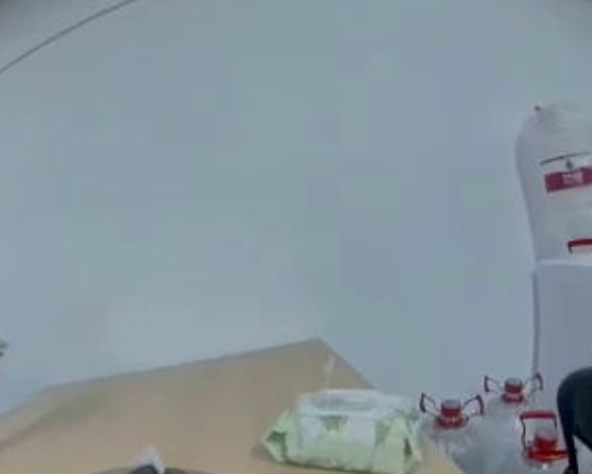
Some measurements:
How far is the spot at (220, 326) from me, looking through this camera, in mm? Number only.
876

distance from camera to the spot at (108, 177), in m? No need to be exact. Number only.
0.88

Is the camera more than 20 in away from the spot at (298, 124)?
yes

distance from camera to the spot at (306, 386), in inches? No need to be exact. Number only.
22

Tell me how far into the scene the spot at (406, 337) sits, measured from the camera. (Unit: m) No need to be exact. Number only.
0.98

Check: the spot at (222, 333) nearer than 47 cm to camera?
no

